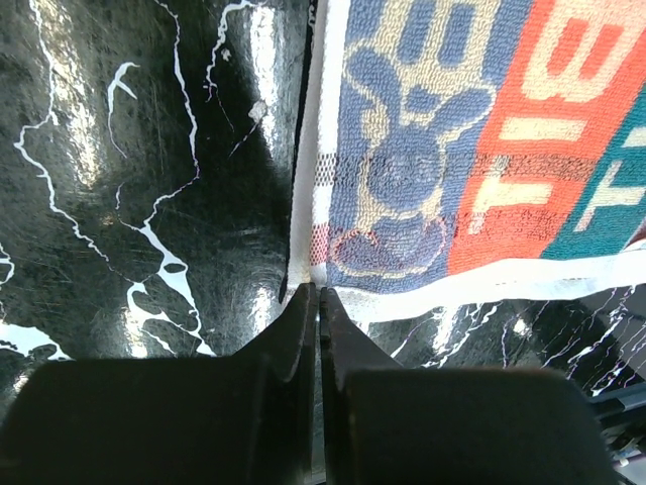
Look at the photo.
Q: How distant is point (x=16, y=176) from point (x=517, y=71), in cm? Answer in JSON.
A: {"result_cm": 16.2}
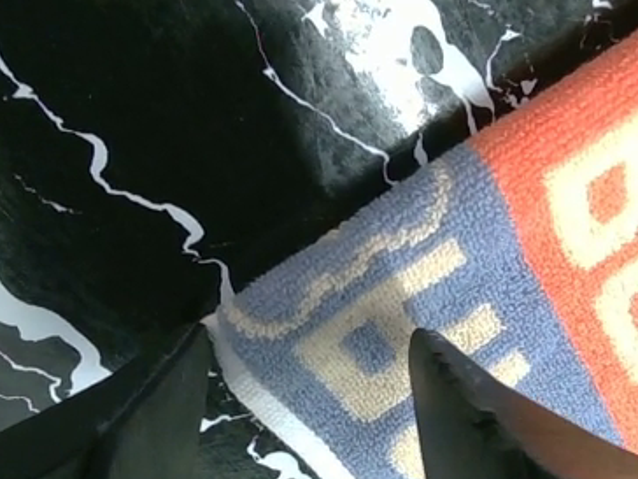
Q: How distant is point (x=326, y=232) from point (x=363, y=323), in cm? Answer in JSON.
A: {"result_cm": 2.2}
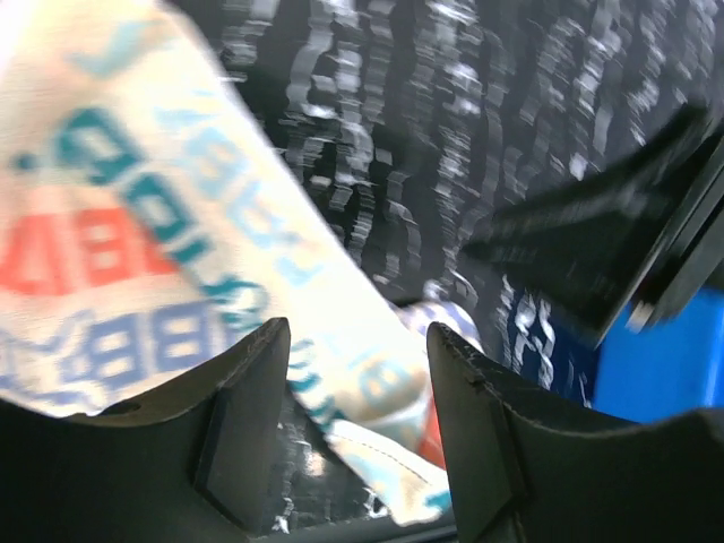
Q: How distant is point (x=381, y=267) from point (x=692, y=222), in cm? Answer in JSON.
A: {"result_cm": 21.2}
